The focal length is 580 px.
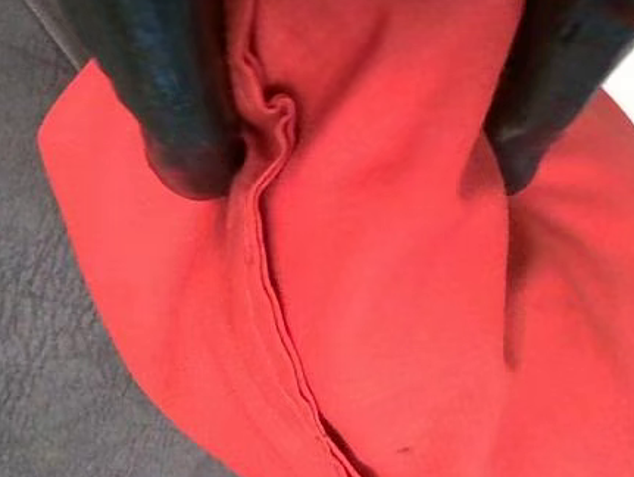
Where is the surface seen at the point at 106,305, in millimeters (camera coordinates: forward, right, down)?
(132, -47, 15)

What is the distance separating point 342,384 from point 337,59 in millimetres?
41

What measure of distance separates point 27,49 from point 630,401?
174 mm

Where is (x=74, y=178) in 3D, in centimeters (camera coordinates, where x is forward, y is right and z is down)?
(12.2, -5.1, -1.3)

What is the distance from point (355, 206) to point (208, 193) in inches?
1.00

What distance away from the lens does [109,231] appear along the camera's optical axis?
120mm

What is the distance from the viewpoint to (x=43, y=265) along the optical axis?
0.557 feet

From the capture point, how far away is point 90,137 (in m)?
0.116

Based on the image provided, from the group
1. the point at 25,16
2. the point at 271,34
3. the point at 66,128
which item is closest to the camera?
the point at 271,34

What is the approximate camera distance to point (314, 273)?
0.243 feet

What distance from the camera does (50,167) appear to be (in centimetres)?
12.6

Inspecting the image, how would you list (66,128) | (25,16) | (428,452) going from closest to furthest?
(428,452), (66,128), (25,16)

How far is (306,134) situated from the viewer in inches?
2.67

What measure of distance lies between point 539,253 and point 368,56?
5.8 centimetres

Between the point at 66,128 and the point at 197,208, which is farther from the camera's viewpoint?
the point at 66,128

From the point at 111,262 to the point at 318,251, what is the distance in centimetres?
6.7

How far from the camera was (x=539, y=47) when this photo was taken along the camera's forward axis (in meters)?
0.062

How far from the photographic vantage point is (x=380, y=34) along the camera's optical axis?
0.202ft

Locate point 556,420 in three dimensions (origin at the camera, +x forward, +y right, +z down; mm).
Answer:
(97, 39, 30)

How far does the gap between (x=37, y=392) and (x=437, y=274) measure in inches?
6.05

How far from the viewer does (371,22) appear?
0.202 feet

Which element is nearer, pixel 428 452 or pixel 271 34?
pixel 271 34

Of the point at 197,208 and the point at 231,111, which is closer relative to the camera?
the point at 231,111
